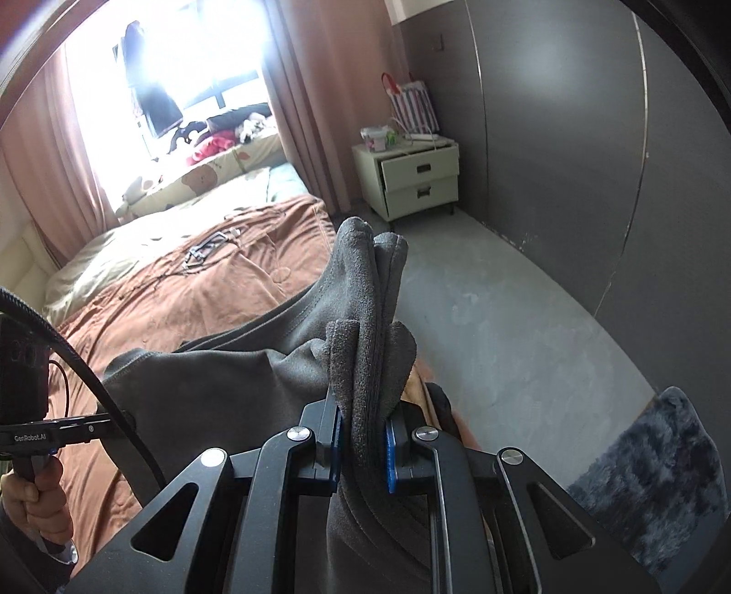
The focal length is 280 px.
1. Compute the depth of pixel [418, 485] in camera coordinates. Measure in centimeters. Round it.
7
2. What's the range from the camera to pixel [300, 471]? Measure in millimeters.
67
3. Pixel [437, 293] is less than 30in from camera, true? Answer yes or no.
no
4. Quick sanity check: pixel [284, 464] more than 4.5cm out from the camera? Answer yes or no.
yes
